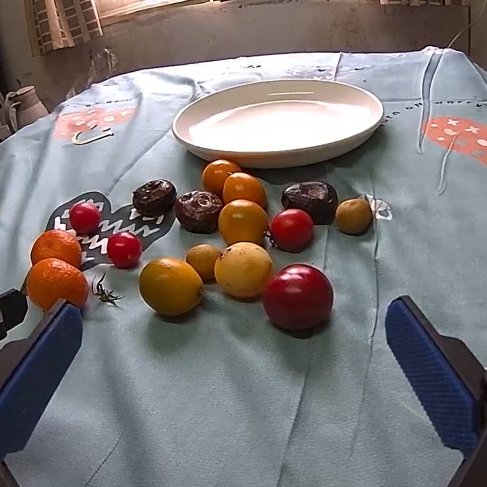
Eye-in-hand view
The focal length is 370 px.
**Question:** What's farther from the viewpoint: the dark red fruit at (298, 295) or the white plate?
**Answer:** the white plate

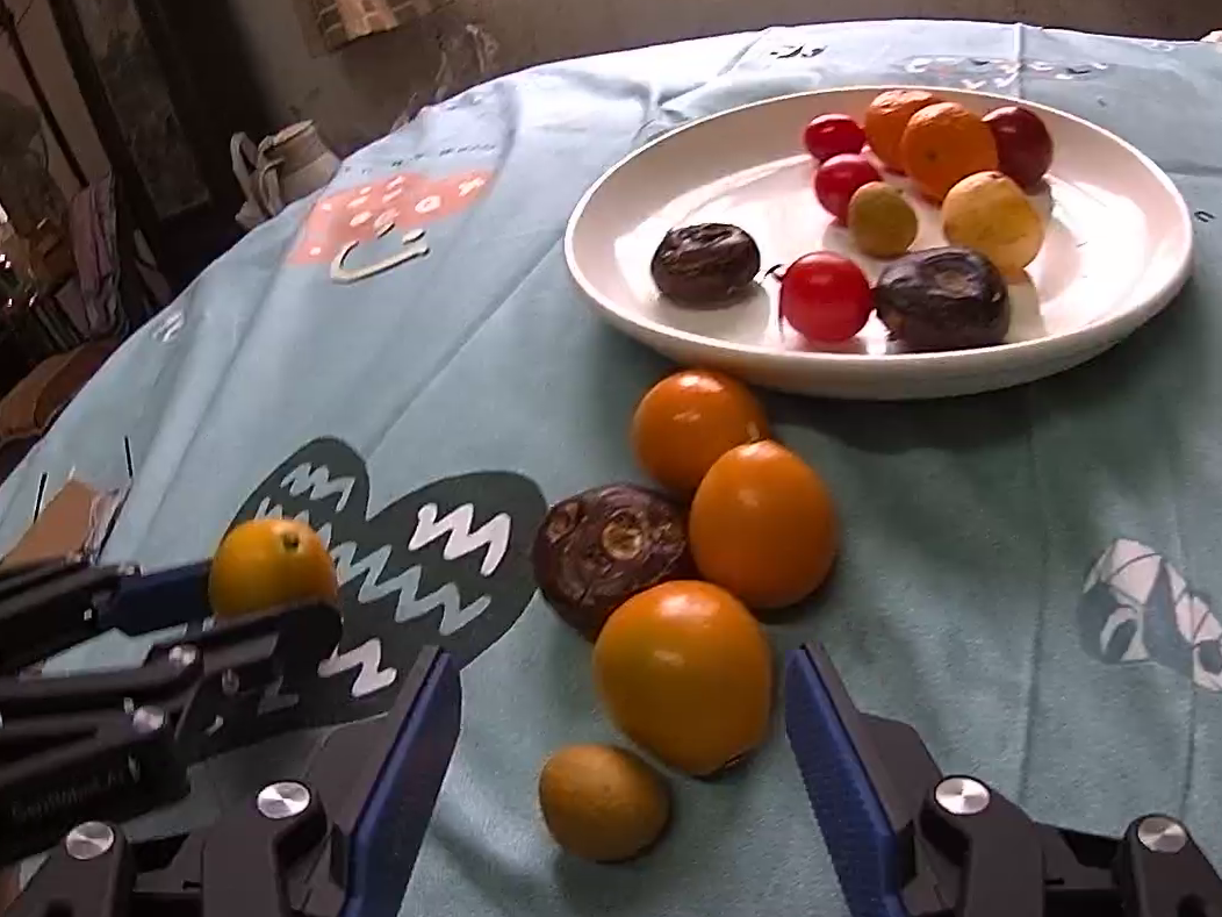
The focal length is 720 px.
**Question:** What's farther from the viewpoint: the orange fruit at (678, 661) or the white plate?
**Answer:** the white plate

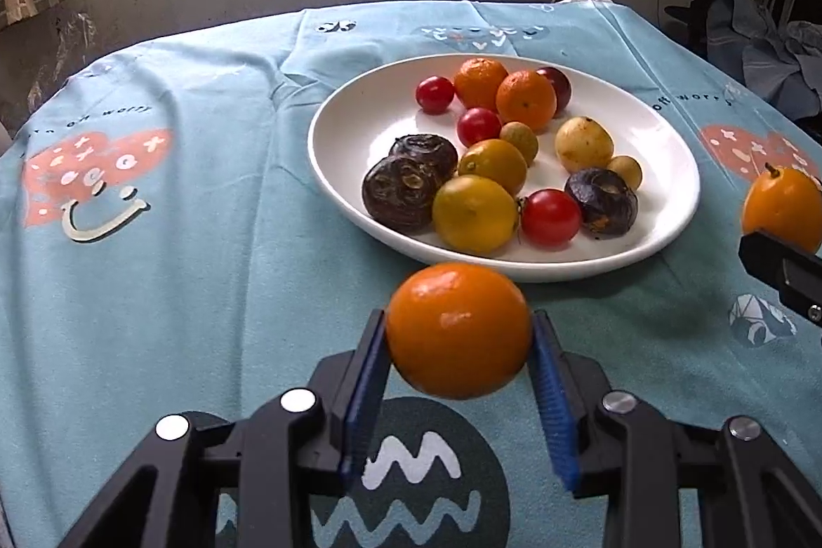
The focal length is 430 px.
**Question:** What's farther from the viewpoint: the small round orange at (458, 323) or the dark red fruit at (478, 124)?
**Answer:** the dark red fruit

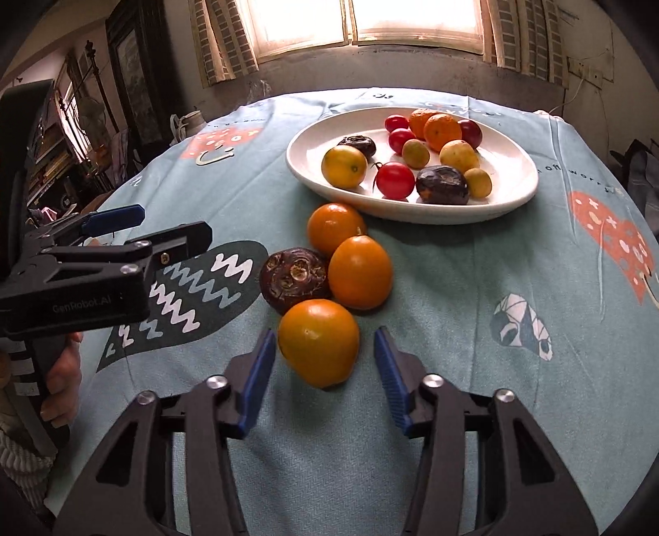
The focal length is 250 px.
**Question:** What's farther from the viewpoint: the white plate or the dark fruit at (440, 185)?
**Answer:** the white plate

